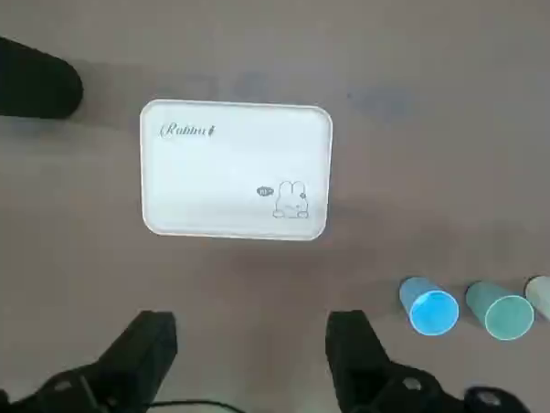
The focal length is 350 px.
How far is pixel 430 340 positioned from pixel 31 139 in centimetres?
78.1

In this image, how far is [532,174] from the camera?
59.0 cm

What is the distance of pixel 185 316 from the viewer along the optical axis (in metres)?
0.639

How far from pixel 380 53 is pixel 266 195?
28.8 cm

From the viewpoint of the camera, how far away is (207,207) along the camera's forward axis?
59.8 cm

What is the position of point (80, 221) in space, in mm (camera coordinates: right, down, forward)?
(-333, 26, 604)

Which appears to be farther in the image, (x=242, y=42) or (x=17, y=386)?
(x=17, y=386)

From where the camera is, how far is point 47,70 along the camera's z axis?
0.471 meters

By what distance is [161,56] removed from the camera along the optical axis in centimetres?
55.2

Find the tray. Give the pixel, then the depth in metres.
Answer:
[237,167], 0.585 metres

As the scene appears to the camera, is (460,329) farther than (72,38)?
Yes

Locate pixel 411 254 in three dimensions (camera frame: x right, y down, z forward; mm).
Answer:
(240, 84, 618)

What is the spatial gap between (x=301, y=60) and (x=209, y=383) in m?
0.599

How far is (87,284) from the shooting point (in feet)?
2.056

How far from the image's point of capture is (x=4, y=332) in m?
0.645

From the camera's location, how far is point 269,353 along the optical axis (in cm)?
65.4

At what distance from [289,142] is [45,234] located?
1.471ft
